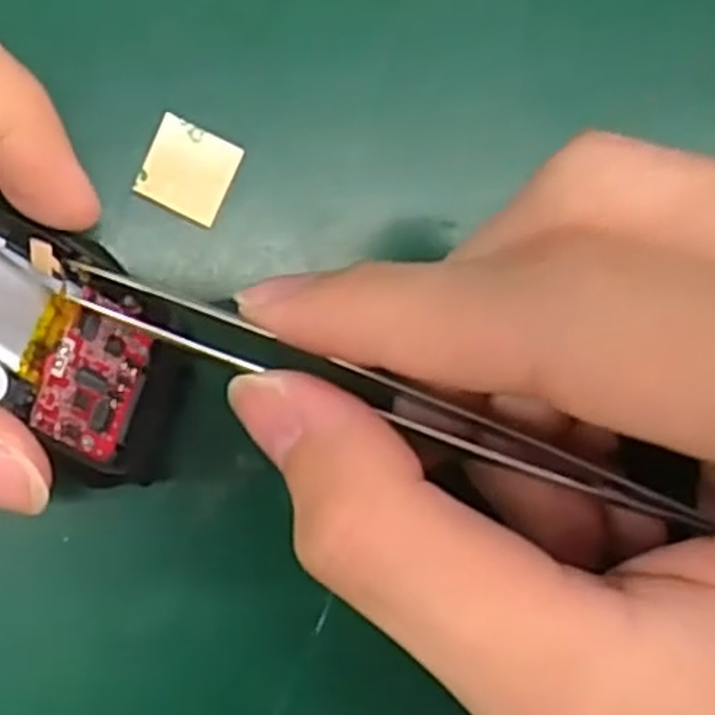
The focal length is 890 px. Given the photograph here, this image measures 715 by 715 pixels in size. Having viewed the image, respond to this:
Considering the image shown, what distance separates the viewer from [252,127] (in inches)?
6.45

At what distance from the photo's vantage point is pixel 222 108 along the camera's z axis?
0.162 meters

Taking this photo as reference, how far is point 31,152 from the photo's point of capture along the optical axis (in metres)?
0.124

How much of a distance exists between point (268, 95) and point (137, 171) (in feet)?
0.088

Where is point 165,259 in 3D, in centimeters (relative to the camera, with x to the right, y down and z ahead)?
(-3.5, -1.7, 15.6)

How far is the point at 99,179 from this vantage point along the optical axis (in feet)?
0.505

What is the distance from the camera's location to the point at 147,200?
0.515ft

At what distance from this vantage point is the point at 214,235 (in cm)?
16.0

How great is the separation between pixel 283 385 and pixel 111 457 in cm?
3.0

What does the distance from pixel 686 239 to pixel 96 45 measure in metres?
0.100

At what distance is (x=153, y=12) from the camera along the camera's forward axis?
0.160 metres

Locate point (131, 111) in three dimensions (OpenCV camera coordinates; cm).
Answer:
(-4.1, -4.2, 15.7)

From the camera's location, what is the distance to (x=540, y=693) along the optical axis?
11.7 centimetres

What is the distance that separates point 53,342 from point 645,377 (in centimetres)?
8.6

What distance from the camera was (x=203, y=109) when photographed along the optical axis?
161 mm

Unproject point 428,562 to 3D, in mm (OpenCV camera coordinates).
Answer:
(9, 28, 121)

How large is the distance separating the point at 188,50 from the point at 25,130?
0.048 metres
